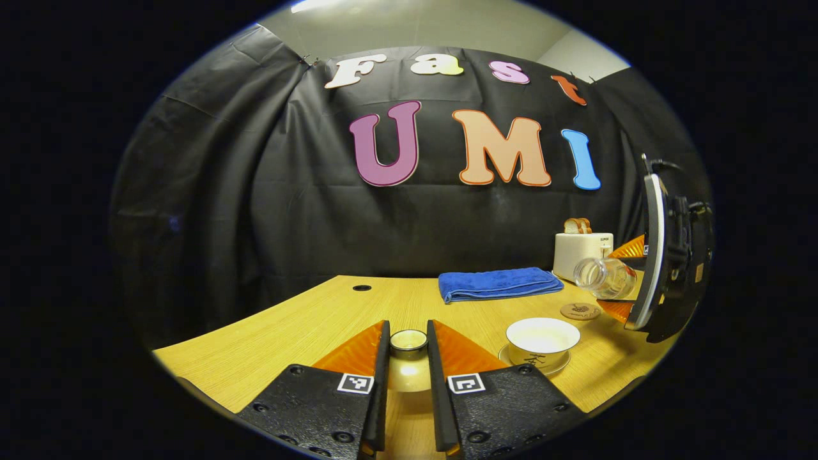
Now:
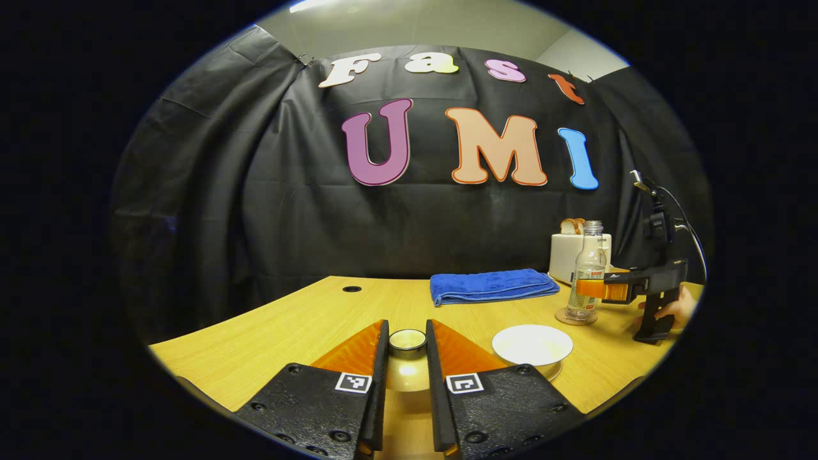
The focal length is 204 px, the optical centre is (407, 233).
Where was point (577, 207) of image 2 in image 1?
[580, 207]
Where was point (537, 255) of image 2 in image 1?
[542, 254]
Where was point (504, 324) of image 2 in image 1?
[513, 319]
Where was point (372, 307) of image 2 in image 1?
[383, 306]
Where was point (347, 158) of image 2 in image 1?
[355, 159]
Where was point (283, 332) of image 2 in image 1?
[298, 331]
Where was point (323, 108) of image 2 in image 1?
[330, 109]
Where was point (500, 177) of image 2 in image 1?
[505, 178]
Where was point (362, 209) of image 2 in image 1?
[371, 210]
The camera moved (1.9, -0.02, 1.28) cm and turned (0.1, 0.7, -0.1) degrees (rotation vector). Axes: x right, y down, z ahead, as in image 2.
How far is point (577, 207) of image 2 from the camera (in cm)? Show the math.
In image 1: (580, 207)
Lens distortion: too large to triangulate
Estimated depth ≈ 54.3 cm
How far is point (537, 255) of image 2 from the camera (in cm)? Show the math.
In image 1: (542, 254)
Lens distortion: too large to triangulate
Estimated depth ≈ 59.4 cm
